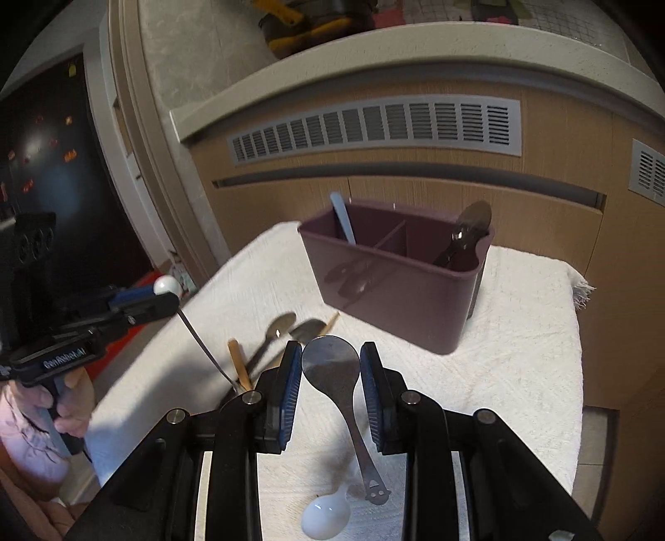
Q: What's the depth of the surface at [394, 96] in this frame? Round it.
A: 11 inches
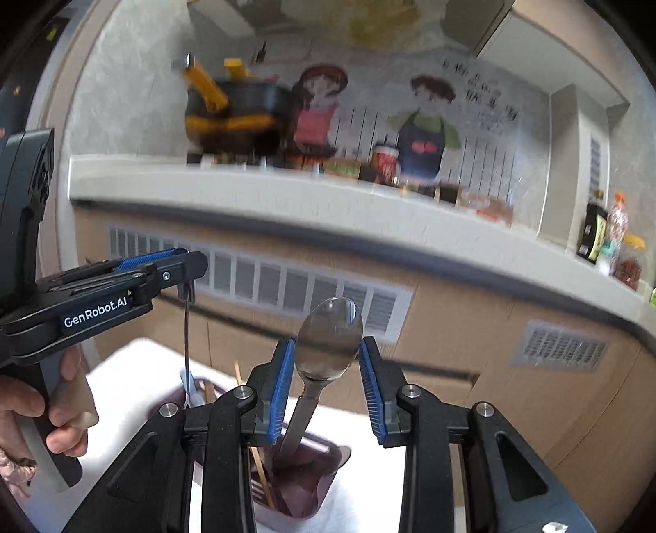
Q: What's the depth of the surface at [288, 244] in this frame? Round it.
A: 12 inches
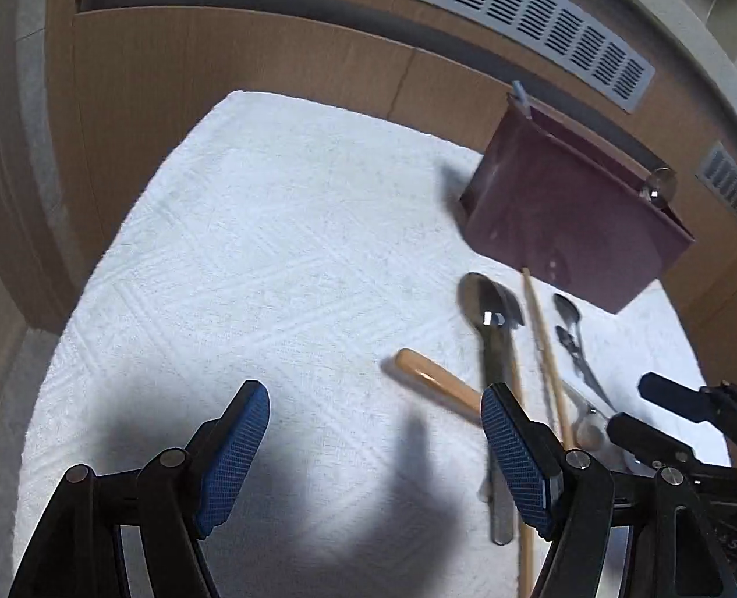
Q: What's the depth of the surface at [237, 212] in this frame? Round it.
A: 8 inches
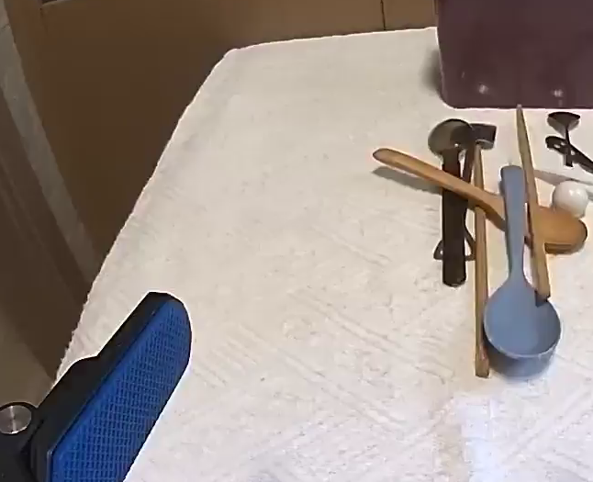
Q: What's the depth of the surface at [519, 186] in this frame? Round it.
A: 12 inches
